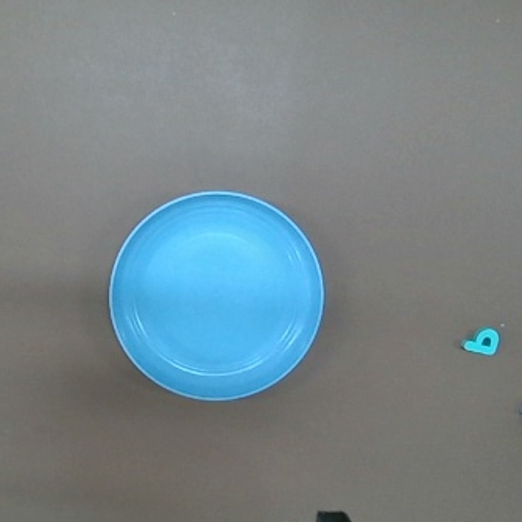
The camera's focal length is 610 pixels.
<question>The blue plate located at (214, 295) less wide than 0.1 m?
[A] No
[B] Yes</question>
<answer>[A] No</answer>
